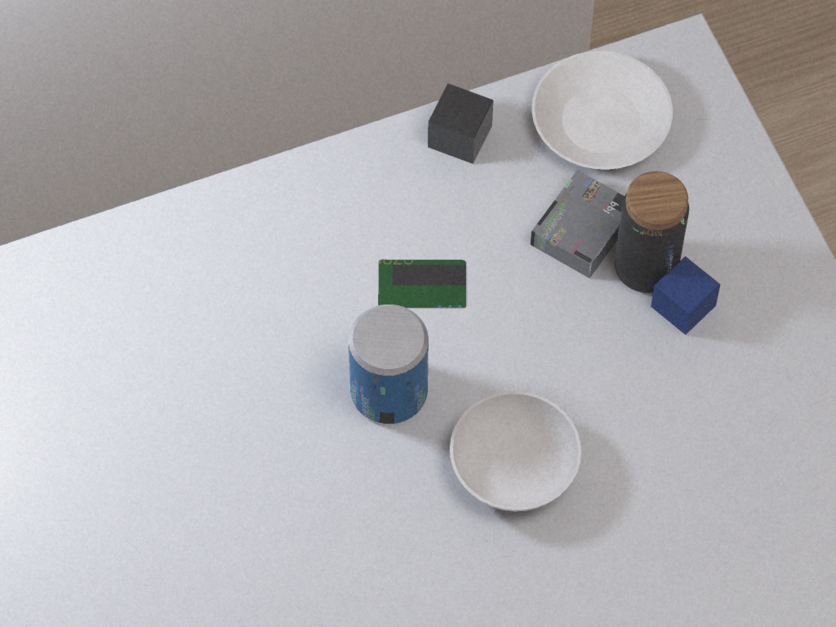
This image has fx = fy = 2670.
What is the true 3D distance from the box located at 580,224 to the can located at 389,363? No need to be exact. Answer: Roughly 0.3m in a straight line.
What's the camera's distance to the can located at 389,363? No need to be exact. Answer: 2.4m or so.
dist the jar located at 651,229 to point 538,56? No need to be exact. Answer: 0.8m or so.
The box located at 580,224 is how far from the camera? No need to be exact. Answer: Maybe 2.6m.
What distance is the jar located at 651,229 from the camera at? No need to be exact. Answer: Estimated at 2.5m.
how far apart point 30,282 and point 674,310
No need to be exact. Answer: The distance is about 0.6m.
